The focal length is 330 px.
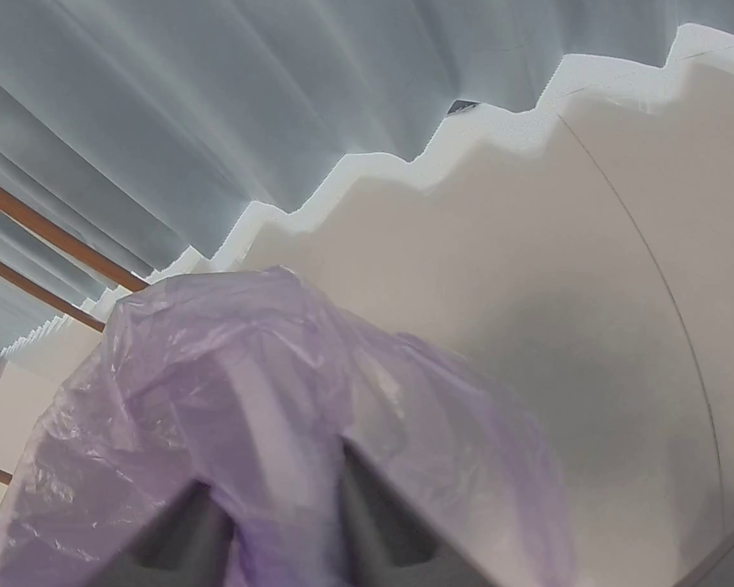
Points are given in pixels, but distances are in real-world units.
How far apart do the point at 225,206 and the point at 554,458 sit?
23.16 inches

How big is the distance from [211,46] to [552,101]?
465 millimetres

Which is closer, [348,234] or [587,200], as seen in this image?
[587,200]

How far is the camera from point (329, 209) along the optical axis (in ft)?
1.708

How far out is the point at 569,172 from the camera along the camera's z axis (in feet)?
1.158

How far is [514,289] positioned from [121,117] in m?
0.570

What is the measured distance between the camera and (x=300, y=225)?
0.535 m

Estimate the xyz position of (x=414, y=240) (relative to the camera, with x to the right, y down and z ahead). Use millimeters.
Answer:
(59, -64, 412)

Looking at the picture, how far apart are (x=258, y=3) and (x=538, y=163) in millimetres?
392

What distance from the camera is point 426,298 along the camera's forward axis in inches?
14.25

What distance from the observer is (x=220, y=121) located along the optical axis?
376mm

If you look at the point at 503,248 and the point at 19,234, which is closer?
the point at 503,248

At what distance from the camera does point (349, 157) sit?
54.5 cm

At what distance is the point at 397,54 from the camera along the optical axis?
0.353m

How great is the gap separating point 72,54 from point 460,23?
0.535m

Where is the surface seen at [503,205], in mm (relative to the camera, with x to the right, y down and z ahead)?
(160, -98, 376)

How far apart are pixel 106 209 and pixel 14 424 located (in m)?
1.137

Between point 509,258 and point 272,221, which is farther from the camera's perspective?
point 272,221

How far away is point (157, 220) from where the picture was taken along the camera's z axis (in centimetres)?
57.0

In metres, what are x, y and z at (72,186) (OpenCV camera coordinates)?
(-0.535, -0.198, 0.437)

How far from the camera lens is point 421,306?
36.0 centimetres
